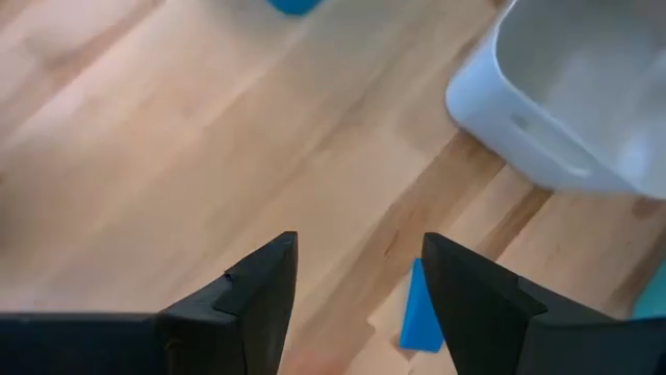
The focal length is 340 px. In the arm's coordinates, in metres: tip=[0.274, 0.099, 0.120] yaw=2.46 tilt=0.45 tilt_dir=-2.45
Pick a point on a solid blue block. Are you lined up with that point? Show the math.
Solid blue block: pixel (421, 338)
Spot straight below the gripper: (332, 234)
Offset right in the picture ≈ 0.065 m
Offset up in the picture ≈ -0.076 m
Picture right, in the arm's axes = (cos(yaw), sin(yaw)) = (cos(2.46), sin(2.46)) = (-0.777, 0.630)
Picture up, in the arm's axes = (-sin(yaw), cos(yaw)) = (-0.630, -0.777)
Move = offset right · picture right + offset up · picture up = 0.065 · (-0.777, 0.630) + (-0.076) · (-0.630, -0.777) = (-0.003, 0.100) m
New position = tip + move = (0.274, 0.099) + (-0.003, 0.100) = (0.271, 0.199) m
Length of the move = √((-0.003)² + 0.100²) = 0.100 m
Lined up (within 0.02 m)? 0.100 ≥ 0.02, so no
